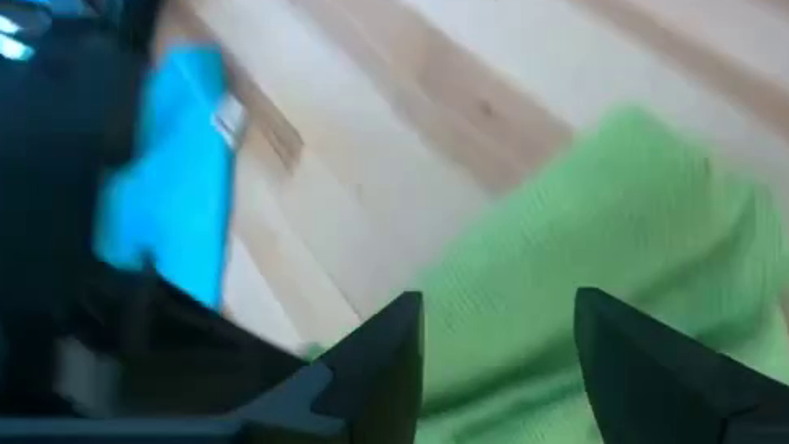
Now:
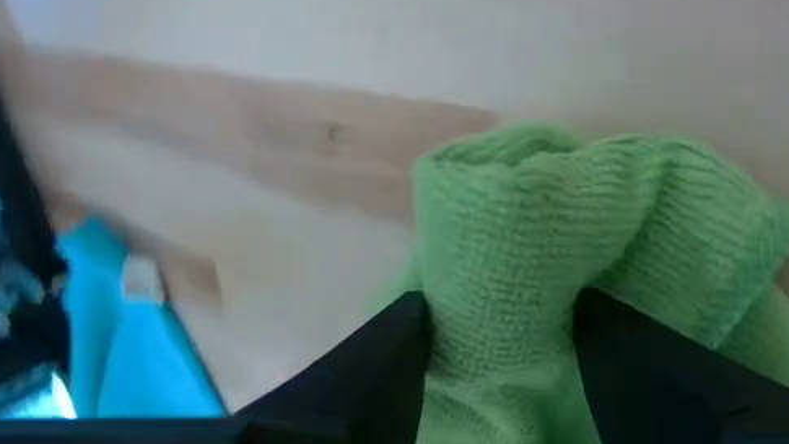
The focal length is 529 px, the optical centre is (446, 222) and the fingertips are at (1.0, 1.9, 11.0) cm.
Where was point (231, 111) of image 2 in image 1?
[412, 49]
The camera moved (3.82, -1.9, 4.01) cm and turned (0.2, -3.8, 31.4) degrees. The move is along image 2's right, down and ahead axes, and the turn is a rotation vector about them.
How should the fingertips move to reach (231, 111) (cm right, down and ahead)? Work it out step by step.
Same point in image 1: (412, 49)
Lens distortion: small
Without the rotation = (412, 49) rotated by (-0.2, 3.8, -31.4) degrees = (362, 86)
Parallax in x = 362 - 231 = 131 px
Pixels from centre = 362 - 446 = -84 px
Depth = (focal length · move right - pixels from centre · move ahead) / parallax = (529 · 3.82 - (-84) · 4.01) / 131 = (2020.78 - (-336.84)) / 131 = 2357.62 / 131 = 18.0 cm
Right of the camera = (x - centre x) · depth / focal length = (231 - 446) · 18.0 / 529 = -7.3 cm
Down from the camera = (y - centre y) · depth / focal length = (111 - 222) · 18.0 / 529 = -3.8 cm
From the fingertips = (right, down, depth) - fingertips = (-7.3, -3.8, 18.0) - (1.0, 1.9, 11.0) = (-8.3, -5.7, 7.0) cm
Would the fingertips close on that exact spot? no
